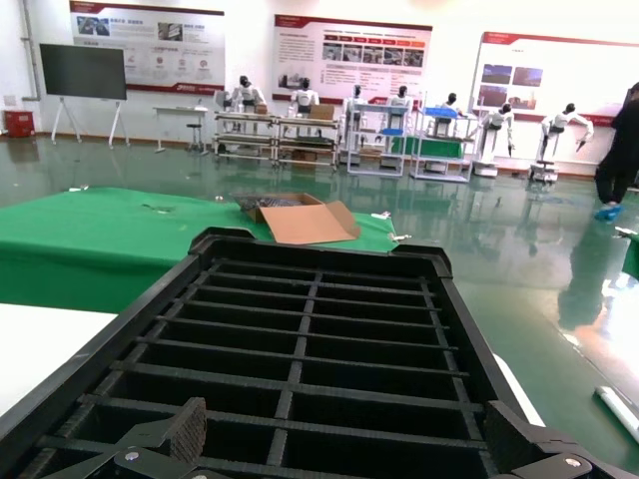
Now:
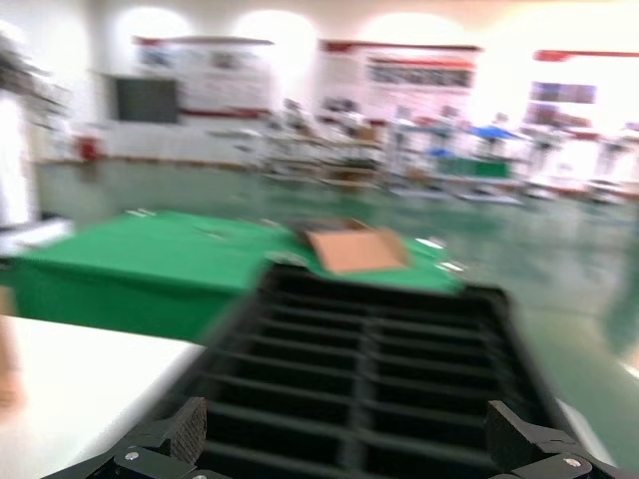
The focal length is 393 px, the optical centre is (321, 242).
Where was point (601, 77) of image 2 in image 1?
[546, 60]
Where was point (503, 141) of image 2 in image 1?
[454, 121]
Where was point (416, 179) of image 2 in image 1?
[371, 158]
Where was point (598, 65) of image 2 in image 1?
[542, 49]
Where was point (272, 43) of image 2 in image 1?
[223, 14]
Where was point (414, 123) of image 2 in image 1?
[369, 102]
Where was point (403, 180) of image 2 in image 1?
[358, 159]
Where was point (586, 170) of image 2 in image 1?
[531, 150]
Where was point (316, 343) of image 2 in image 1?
[254, 306]
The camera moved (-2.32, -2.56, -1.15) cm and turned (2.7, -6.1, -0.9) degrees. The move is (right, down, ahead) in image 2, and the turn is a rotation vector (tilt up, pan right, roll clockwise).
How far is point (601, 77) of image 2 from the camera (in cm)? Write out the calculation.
Match in image 1: (546, 60)
Lens distortion: small
Corrected for the turn = (546, 60) rotated by (-2.7, 6.1, 0.9) degrees = (603, 74)
Shift in y = 74 - 77 = -3 px, too small to triangulate
Depth ≈ 615.6 cm
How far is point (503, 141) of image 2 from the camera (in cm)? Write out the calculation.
Match in image 1: (454, 121)
Lens distortion: small
Corrected for the turn = (454, 121) rotated by (-2.7, 6.1, 0.9) degrees = (502, 139)
Shift in y = 139 - 141 = -2 px, too small to triangulate
Depth ≈ 648.5 cm
